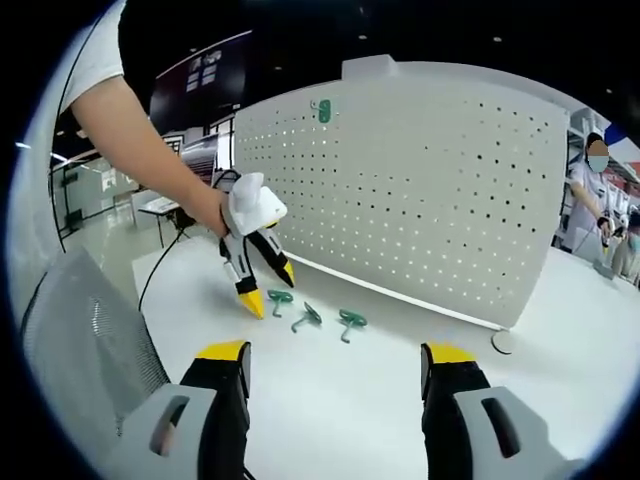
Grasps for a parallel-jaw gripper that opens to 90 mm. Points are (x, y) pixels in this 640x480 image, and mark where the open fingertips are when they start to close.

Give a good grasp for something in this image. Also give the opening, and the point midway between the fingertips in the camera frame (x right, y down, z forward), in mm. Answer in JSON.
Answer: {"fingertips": [[352, 311], [353, 335]], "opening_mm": 54, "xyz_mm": [32, 114, 298]}

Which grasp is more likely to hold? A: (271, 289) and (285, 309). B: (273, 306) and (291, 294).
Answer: B

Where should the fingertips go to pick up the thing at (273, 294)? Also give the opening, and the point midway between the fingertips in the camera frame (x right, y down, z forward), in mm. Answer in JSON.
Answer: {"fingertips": [[264, 298], [296, 301]], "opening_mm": 56, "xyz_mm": [-87, 91, 342]}

